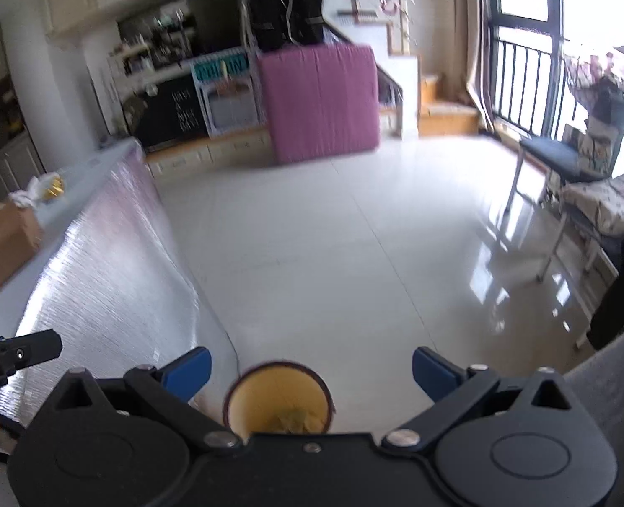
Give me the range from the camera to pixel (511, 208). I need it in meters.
1.499 meters

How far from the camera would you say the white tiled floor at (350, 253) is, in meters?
1.370 meters

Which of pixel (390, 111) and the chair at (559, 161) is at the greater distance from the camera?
Pixel (390, 111)

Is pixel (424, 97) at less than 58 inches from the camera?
No

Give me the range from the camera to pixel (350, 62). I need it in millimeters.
1690 millimeters

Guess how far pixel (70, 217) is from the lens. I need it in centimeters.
36.7 centimeters

